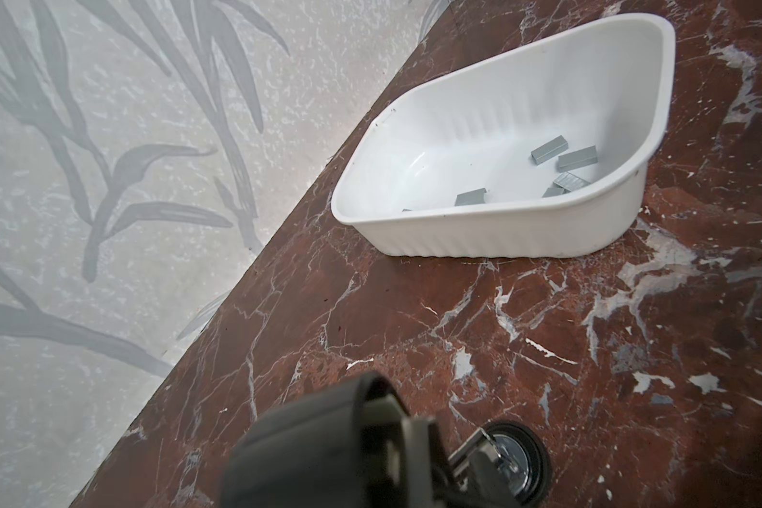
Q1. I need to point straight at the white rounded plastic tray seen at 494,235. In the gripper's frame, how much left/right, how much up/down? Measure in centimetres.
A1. 6.2 cm to the right and 2.0 cm up.

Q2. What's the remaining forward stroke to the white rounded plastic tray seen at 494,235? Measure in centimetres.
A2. 14.4 cm.

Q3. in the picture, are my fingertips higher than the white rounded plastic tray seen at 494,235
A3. No.

